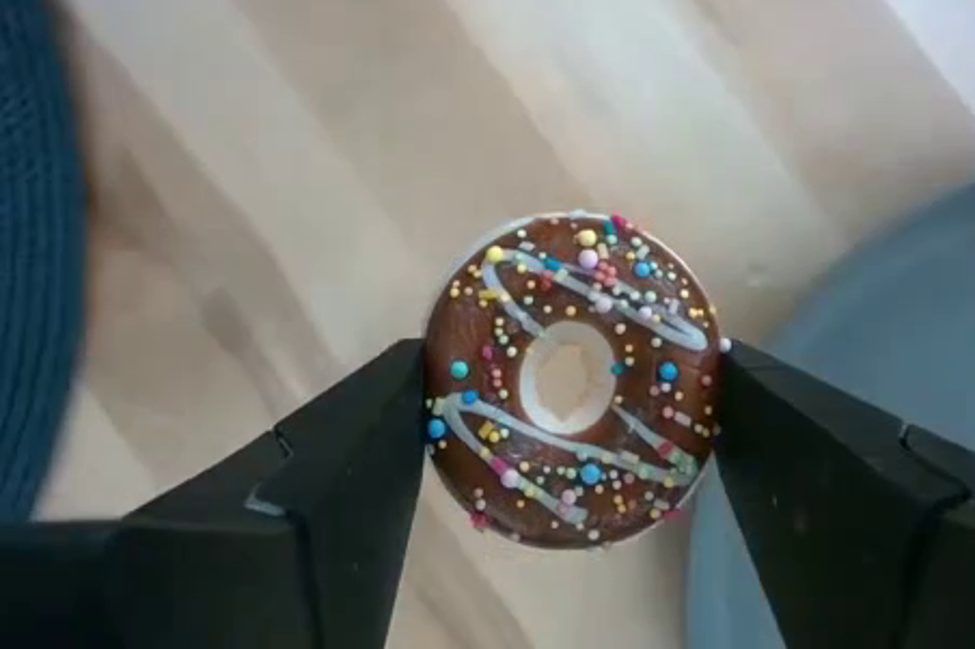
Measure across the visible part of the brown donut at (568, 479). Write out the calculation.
Actual span: about 4.7 cm
Edges: (570, 547), (579, 213)
Apparent span = sqrt((579 - 570)^2 + (547 - 213)^2) = 334 px
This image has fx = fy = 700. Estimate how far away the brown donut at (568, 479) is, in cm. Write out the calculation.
Depth = focal length * actual span / apparent span = 700 * 4.7 / 334 = 9.9 cm
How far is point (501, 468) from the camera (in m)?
0.096
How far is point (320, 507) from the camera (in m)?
0.060
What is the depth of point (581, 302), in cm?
9.9
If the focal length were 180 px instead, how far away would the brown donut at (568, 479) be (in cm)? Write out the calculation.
Depth = focal length * actual span / apparent span = 180 * 4.7 / 334 = 2.5 cm
